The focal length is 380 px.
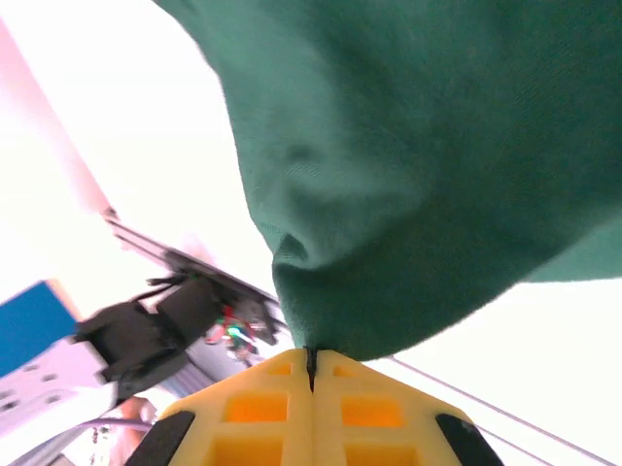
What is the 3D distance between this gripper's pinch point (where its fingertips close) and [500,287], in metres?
0.08

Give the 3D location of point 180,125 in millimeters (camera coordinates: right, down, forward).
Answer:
(-99, -82, 292)

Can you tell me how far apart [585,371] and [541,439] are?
69mm

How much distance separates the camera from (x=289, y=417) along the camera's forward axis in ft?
0.21

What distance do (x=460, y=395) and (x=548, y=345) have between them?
0.286 ft

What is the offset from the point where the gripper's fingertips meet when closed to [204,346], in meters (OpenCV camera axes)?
(-0.183, 0.163, 0.568)

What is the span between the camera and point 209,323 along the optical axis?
0.41 meters

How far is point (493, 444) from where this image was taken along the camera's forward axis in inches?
9.64

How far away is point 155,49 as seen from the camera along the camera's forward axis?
257 millimetres

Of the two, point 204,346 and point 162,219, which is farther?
point 204,346

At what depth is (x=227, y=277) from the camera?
409 mm

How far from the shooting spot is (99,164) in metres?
0.50

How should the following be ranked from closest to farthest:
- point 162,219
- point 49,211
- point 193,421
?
point 193,421, point 162,219, point 49,211

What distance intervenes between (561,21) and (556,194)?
1.93 inches

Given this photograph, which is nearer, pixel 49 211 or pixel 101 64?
pixel 101 64

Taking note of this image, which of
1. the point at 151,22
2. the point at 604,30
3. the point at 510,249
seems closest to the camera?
the point at 604,30

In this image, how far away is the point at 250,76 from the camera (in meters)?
0.18

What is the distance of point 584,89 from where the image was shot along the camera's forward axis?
4.08 inches

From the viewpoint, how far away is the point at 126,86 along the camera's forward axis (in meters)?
0.32

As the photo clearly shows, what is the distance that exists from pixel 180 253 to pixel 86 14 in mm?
267

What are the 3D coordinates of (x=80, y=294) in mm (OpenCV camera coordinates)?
(-381, 103, 630)

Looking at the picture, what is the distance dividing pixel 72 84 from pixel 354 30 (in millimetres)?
393

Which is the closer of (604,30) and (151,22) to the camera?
(604,30)

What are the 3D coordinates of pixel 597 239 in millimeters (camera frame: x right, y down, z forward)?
(91, 2, 119)

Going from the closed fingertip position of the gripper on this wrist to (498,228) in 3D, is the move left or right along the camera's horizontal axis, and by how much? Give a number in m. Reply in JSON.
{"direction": "right", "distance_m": 0.065}

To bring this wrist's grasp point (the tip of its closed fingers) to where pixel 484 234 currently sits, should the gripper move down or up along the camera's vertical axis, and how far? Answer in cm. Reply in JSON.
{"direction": "up", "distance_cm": 3.3}

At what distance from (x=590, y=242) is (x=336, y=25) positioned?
0.11 metres
